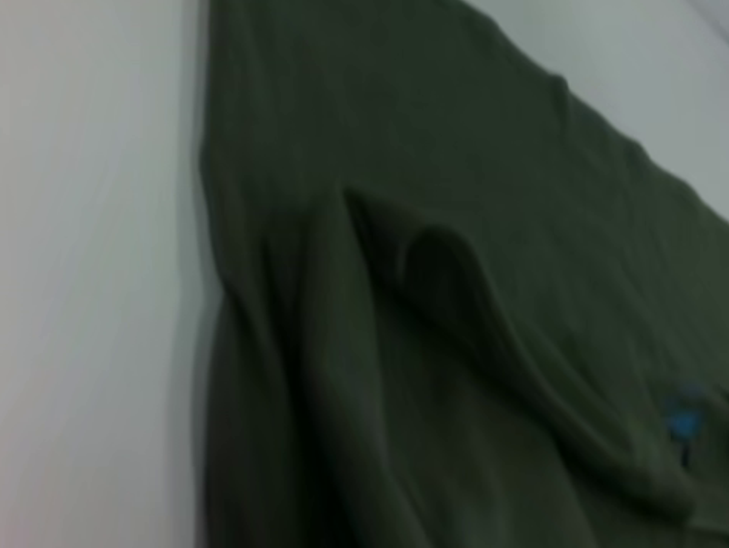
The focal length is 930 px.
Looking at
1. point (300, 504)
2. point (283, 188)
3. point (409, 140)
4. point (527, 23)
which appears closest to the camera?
point (300, 504)

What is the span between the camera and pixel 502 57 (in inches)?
19.80

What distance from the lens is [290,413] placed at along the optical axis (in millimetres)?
238

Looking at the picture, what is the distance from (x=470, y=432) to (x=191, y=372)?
104mm

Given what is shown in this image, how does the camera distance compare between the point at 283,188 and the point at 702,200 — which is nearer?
the point at 283,188

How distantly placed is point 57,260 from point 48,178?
0.02 meters

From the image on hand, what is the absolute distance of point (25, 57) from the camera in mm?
234

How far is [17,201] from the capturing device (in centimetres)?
20.9

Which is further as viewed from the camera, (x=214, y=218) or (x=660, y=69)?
(x=660, y=69)

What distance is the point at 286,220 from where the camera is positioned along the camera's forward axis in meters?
0.28

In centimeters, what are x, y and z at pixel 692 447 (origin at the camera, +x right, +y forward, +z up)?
(14.1, 41.5, -7.4)

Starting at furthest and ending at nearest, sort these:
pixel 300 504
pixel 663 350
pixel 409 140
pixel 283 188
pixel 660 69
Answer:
pixel 660 69 > pixel 663 350 > pixel 409 140 > pixel 283 188 > pixel 300 504

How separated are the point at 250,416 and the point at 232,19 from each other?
6.01 inches

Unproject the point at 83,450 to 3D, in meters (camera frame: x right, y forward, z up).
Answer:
(-0.057, 0.189, -0.036)

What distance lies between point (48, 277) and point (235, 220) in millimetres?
68

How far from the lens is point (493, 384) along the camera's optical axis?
0.32 m

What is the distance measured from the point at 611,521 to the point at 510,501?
63mm

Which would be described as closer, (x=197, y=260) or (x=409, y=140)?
(x=197, y=260)

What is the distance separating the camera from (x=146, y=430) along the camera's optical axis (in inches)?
8.00

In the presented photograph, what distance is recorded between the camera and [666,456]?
1.255 feet

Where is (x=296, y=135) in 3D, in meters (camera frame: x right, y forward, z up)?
(-0.022, 0.309, 0.046)

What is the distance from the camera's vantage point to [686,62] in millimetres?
863

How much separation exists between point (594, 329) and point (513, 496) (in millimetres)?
135
